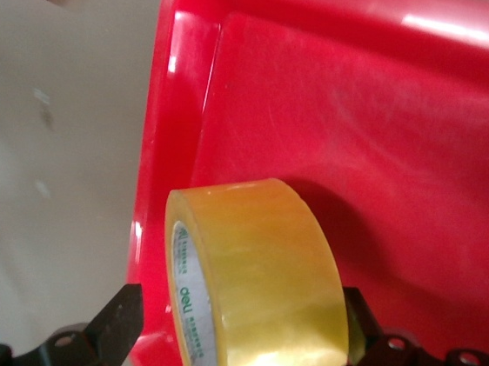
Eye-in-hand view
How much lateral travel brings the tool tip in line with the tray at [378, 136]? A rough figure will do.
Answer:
Estimate: 6 cm right.
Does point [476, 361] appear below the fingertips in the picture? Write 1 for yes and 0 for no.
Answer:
1.
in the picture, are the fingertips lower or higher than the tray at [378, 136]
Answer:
In the picture, the fingertips appear lower than the tray at [378, 136].
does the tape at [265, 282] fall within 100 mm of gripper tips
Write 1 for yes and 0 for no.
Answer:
1
